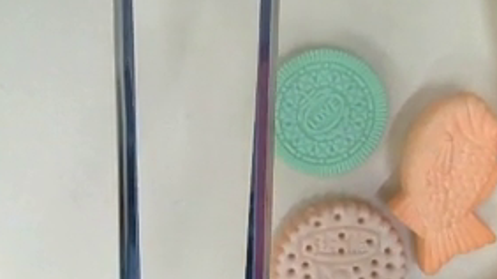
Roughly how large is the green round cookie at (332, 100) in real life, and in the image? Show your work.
Actual size ≈ 4.3 cm
Opposite edges: (332, 50), (332, 175)
Apparent size = 175 - 50 = 125 px
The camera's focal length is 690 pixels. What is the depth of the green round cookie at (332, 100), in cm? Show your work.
Distance from the camera = focal length · actual size / apparent size = 690 · 4.3 / 125 = 23.7 cm
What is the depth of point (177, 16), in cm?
24.0
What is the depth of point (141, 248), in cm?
26.0
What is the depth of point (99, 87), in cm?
24.6
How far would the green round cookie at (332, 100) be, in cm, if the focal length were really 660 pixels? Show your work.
Distance from the camera = focal length · actual size / apparent size = 660 · 4.3 / 125 = 22.7 cm
